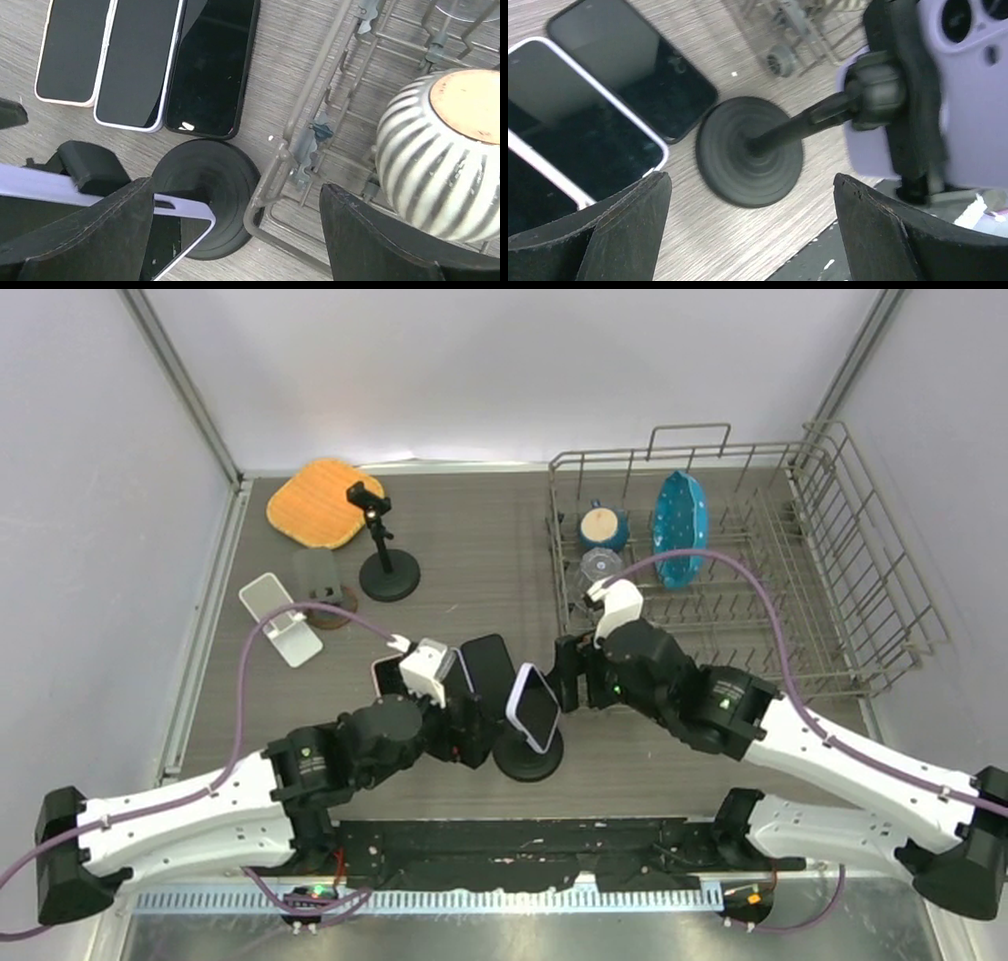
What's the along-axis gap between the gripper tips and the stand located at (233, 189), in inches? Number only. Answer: 3.7
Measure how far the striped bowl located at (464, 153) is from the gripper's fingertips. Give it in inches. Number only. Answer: 4.4
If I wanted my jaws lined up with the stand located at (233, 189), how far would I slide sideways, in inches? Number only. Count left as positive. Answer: 0.2
